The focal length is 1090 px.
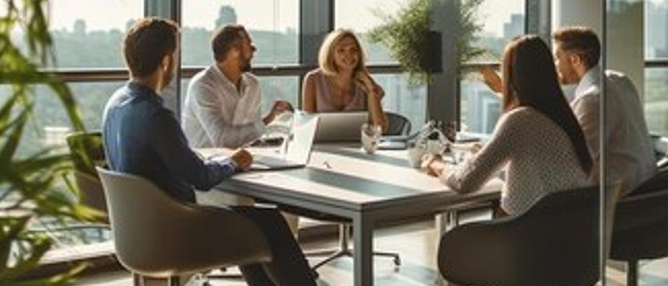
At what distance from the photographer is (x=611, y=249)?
3210mm

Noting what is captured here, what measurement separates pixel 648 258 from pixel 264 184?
1471 millimetres

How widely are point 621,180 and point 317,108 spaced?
306 centimetres

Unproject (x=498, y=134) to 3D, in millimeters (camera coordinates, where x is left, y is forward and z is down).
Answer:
(-552, 3652, -27)

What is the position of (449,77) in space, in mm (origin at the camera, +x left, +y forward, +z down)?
(-689, 6519, -394)

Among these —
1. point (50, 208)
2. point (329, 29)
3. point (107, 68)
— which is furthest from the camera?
point (329, 29)

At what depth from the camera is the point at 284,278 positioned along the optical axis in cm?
468

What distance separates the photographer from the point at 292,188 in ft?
13.0

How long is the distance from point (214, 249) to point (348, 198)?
0.57 metres

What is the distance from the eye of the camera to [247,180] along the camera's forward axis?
13.8 ft

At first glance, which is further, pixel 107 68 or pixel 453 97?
pixel 453 97

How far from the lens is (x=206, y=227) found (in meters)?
3.94

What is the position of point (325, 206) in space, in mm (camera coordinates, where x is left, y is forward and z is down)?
(27, 3775, 218)

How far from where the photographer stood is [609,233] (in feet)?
10.6

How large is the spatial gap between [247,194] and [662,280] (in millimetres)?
1614

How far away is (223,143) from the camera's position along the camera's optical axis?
544cm

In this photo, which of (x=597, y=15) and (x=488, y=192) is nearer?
(x=597, y=15)

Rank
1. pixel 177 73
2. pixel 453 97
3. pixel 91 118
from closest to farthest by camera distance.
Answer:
pixel 91 118 → pixel 177 73 → pixel 453 97

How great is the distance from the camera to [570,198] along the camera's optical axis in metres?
3.33

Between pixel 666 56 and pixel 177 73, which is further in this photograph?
pixel 177 73

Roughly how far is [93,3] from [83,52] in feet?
0.81

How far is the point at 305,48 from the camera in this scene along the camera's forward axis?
7221 mm

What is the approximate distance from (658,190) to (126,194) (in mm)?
1783
